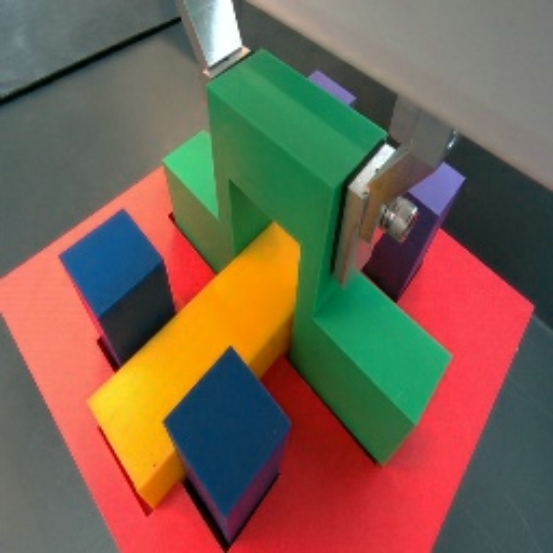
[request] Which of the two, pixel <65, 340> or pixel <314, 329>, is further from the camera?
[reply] pixel <65, 340>
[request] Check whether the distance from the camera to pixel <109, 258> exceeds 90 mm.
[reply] yes
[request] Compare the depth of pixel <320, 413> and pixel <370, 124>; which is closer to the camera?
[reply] pixel <370, 124>
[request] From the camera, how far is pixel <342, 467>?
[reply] 158 mm
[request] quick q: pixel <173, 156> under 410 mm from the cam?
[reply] yes
